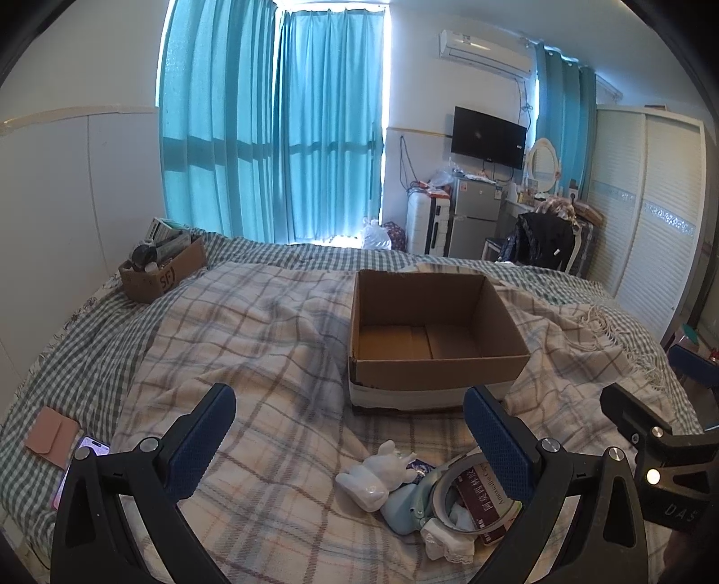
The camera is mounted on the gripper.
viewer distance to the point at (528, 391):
32.7 cm.
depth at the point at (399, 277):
42.7 cm.
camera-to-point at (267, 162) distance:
188.6 cm.
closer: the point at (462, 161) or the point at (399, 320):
The point at (399, 320).
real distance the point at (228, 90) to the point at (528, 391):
177.2 cm.
